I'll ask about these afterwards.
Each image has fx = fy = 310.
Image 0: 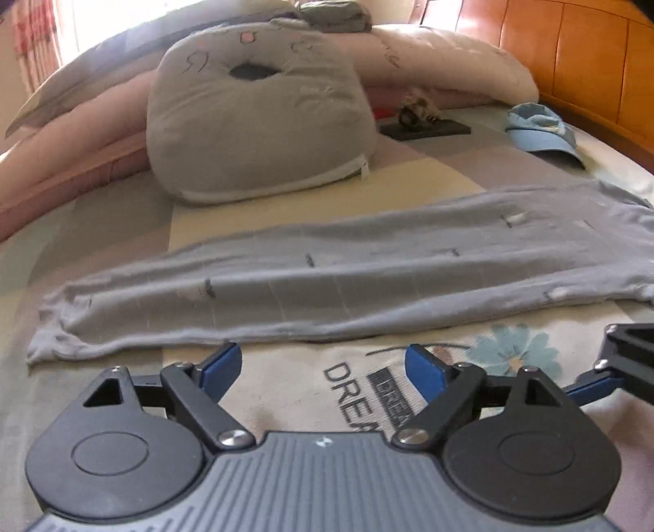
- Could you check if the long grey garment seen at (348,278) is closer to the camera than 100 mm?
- No
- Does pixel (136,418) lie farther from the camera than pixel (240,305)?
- No
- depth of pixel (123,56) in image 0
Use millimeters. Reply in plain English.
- That's 379 mm.
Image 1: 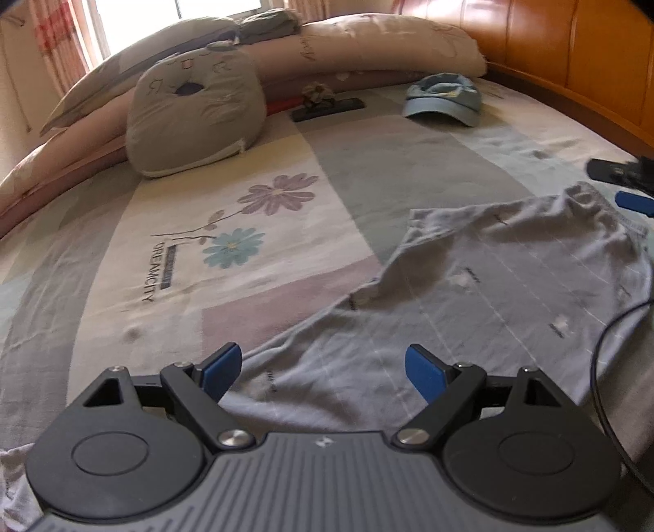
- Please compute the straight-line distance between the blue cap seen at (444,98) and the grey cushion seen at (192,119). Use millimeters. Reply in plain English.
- Somewhere around 494 mm.
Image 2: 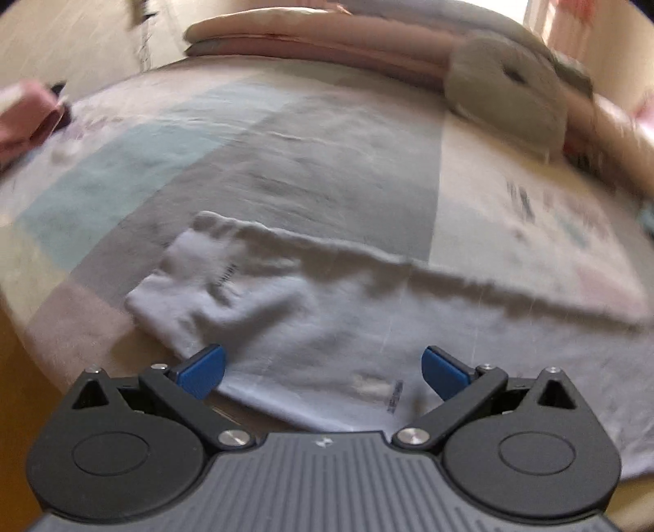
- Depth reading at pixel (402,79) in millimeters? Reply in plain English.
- Somewhere near 695 mm.
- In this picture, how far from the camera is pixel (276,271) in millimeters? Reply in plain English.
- That's 184 mm.
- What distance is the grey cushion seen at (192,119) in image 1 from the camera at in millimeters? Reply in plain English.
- The grey cushion seen at (192,119) in image 1 sits about 487 mm away.
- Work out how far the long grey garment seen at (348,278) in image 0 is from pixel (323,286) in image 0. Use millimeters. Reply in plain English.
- About 17 mm apart.
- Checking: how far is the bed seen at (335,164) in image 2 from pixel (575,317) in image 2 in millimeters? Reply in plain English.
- Approximately 267 mm.
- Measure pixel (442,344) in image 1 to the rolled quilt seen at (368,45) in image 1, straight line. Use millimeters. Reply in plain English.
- Around 778 mm, point to point.
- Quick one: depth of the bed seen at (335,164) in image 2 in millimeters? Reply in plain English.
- Approximately 291 mm.
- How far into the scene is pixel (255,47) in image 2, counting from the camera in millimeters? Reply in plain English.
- Estimated at 756 mm.
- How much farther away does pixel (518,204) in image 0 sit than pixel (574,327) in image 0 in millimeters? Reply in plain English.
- Close to 118 mm.
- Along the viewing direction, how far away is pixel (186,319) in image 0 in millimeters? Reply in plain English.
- 199 mm.
